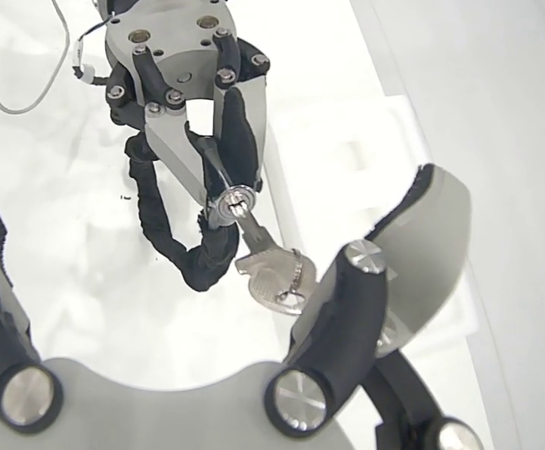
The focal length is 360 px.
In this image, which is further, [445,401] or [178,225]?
[445,401]

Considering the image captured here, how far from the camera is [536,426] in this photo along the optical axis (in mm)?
1440

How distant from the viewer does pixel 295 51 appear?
19.76 inches

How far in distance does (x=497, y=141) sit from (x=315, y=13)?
1242 mm

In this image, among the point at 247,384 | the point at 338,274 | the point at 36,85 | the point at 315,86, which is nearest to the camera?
the point at 247,384

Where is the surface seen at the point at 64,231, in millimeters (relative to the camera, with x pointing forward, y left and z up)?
(375, 232, -14)

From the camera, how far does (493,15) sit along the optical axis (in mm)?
1590

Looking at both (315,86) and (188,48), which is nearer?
(188,48)

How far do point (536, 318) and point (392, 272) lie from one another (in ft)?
5.43

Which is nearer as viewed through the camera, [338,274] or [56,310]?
[338,274]

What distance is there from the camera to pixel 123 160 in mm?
402

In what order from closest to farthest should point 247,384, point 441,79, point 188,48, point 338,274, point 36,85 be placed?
point 247,384 < point 338,274 < point 188,48 < point 36,85 < point 441,79

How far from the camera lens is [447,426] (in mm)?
83

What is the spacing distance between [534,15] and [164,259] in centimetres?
206.6

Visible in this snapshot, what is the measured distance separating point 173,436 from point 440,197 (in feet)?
0.25

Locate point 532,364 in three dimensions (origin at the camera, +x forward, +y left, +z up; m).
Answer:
(1.454, -0.844, -0.452)

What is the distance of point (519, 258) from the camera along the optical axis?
147.6cm

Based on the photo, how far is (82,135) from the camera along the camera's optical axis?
38.4 centimetres

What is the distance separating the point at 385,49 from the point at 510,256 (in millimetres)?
837

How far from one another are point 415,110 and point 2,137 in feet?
4.42

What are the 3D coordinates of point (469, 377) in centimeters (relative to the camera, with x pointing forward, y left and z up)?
(56.3, -24.7, -19.3)

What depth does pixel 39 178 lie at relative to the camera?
364 mm

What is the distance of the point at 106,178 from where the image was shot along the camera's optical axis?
0.40m
